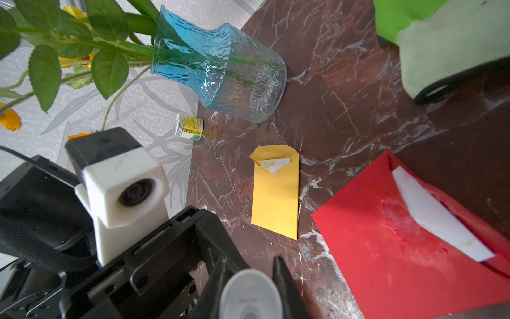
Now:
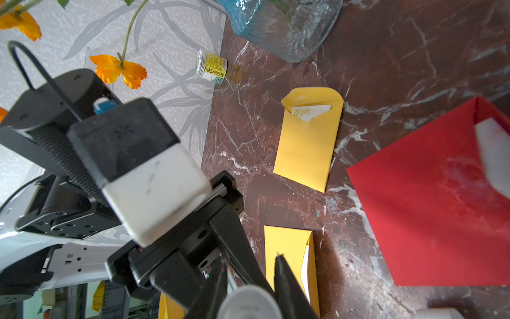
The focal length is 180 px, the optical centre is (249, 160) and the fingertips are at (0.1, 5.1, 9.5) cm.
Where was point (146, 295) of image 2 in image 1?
out of view
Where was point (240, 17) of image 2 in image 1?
[205, 95]
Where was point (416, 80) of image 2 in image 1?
[346, 137]
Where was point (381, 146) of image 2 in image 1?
[333, 192]
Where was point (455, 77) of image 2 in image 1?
[371, 135]
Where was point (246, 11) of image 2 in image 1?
[210, 91]
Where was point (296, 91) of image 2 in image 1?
[261, 148]
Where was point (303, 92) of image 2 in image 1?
[266, 149]
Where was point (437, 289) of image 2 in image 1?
out of view
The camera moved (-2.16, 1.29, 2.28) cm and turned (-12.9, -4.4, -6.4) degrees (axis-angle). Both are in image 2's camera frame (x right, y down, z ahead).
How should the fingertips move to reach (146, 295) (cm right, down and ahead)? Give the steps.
Match in image 1: out of view, so can't triangulate
Depth ≈ 12.7 cm
Right of the camera ≈ -7.2 cm
Down from the camera ≈ 8.9 cm
Offset = (right, down, depth) − fingertips = (-7.2, 8.9, 12.7) − (0.1, 5.1, 9.5) = (-7.3, 3.8, 3.2) cm
Between the fingers? no
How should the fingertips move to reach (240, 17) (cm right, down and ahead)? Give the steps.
Match in image 1: (205, 95)
Lens distortion: small, but non-square pixels can throw off triangulation
Depth ≈ 23.3 cm
Right of the camera ≈ -1.1 cm
Down from the camera ≈ -17.4 cm
Offset = (right, down, depth) − fingertips = (-1.1, -17.4, 23.3) − (0.1, 5.1, 9.5) = (-1.2, -22.5, 13.8) cm
Between the fingers? no
